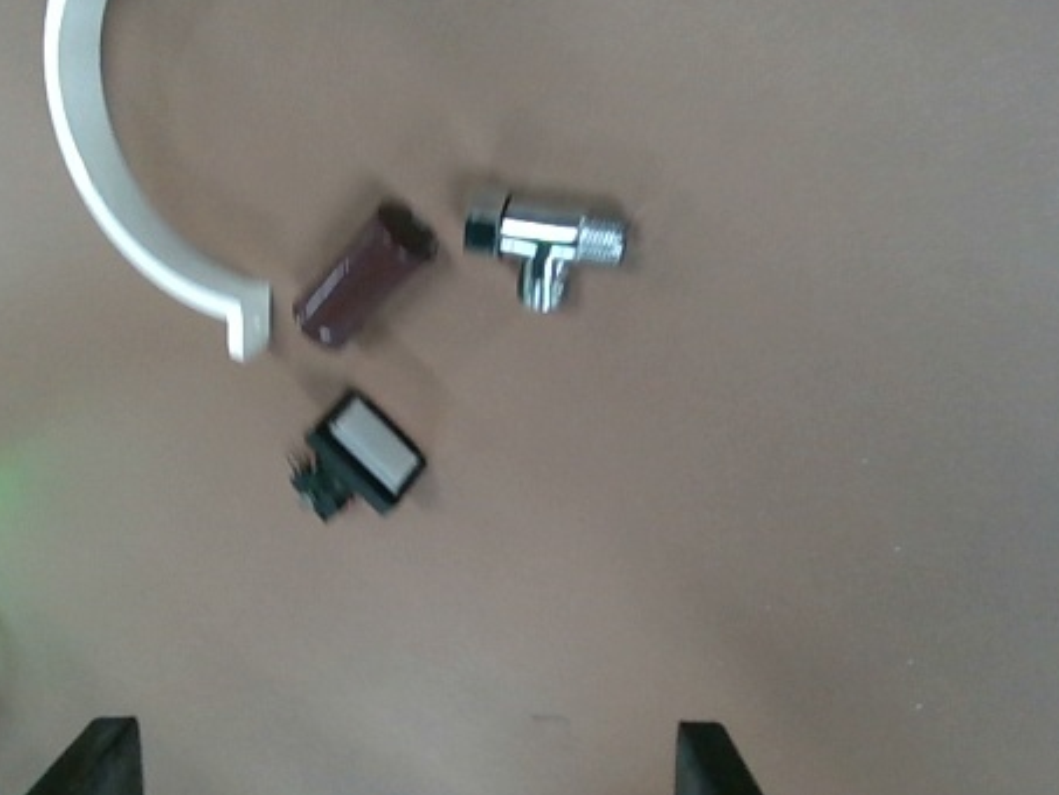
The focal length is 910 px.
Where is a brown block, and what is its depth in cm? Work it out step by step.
Position in the image: (363, 272)
Edge pixels: (314, 340), (419, 217)
Size in the image = sqrt((419 - 314)**2 + (340 - 217)**2) = 162 px
Actual size ~ 6.5 cm
Depth = focal length * actual size / size in the image = 910 * 6.5 / 162 = 36.5 cm
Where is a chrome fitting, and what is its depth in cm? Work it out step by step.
Position in the image: (550, 246)
Edge pixels: (531, 310), (552, 202)
Size in the image = sqrt((552 - 531)**2 + (310 - 202)**2) = 110 px
Actual size ~ 4.0 cm
Depth = focal length * actual size / size in the image = 910 * 4.0 / 110 = 33.1 cm
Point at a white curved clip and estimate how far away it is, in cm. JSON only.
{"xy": [80, 101], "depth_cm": 36.5}
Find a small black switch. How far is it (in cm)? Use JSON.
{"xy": [365, 457], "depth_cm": 39.2}
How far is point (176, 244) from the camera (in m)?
0.397
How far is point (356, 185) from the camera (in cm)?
36.0
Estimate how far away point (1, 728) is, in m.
0.661
